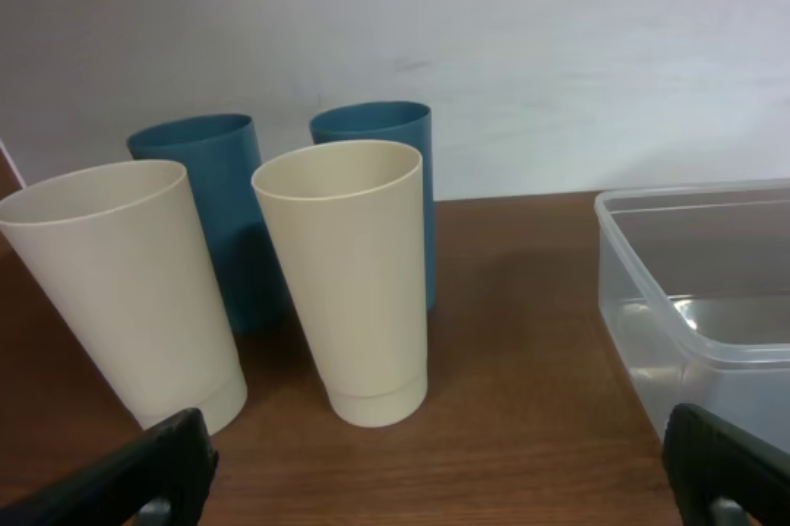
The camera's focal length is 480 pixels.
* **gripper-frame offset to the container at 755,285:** 25.9 centimeters to the right; 11.6 centimeters down; 27.4 centimeters forward.
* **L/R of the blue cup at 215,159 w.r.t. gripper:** Left.
